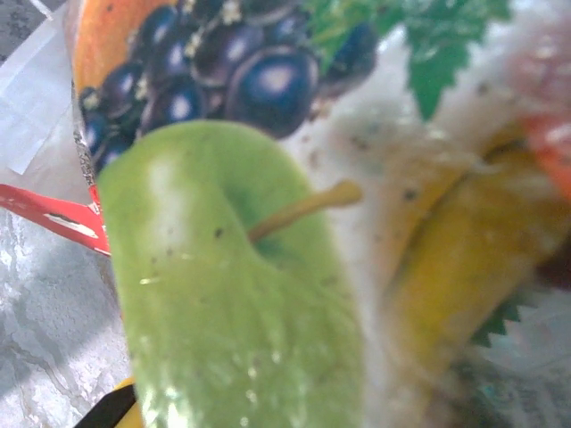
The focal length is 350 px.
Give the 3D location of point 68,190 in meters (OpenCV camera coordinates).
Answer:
(-0.171, -0.019, 0.271)

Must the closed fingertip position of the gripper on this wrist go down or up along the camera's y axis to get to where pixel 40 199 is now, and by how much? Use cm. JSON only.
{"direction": "up", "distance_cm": 4.5}

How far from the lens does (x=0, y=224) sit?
49.0 cm

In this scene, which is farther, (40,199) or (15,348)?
(15,348)

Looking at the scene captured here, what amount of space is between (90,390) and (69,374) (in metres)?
0.034

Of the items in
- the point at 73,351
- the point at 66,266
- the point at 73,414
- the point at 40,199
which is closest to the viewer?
the point at 40,199

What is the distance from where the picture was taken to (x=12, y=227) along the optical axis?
487 mm

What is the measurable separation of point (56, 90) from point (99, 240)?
13.0 centimetres

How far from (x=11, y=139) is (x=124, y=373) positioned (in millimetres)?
288

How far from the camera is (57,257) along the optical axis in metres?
0.468

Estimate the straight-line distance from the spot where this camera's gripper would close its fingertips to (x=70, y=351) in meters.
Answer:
0.444

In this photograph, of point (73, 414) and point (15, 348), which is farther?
point (15, 348)

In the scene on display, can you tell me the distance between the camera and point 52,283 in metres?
0.455

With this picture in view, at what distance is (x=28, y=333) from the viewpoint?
0.432m

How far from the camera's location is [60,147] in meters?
0.285

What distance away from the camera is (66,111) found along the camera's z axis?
0.969 ft

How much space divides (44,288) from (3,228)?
0.118 metres

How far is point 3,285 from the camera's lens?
456 millimetres

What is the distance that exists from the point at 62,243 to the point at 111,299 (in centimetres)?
11.2

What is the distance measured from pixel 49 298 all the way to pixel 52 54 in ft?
1.035

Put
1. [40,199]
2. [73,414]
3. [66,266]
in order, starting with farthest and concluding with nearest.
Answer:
[66,266], [73,414], [40,199]

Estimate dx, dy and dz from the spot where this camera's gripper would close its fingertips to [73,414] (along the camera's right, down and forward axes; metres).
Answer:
(-0.246, 0.195, 0.303)

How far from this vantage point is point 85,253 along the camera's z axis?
1.538 ft

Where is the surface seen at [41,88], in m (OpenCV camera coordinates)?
(-0.197, -0.101, 0.277)

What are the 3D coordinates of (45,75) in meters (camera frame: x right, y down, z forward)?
(-0.194, -0.112, 0.277)
